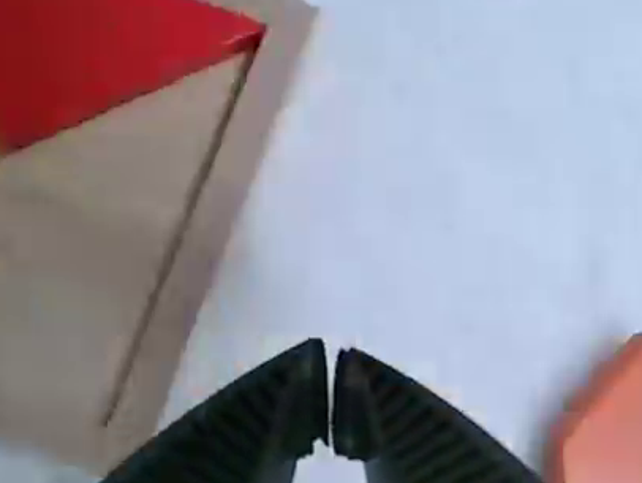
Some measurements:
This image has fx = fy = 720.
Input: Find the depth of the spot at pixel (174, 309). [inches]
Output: That's 7.1 in.
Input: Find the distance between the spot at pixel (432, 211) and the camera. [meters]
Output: Looks like 0.189 m.
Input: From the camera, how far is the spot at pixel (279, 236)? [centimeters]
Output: Roughly 18.7 cm.
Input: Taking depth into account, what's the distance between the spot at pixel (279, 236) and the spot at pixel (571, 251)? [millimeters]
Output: Straight line: 77 mm.
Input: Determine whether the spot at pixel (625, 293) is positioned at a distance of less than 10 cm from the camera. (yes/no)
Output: no
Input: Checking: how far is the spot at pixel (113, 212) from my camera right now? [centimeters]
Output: 18.3 cm.
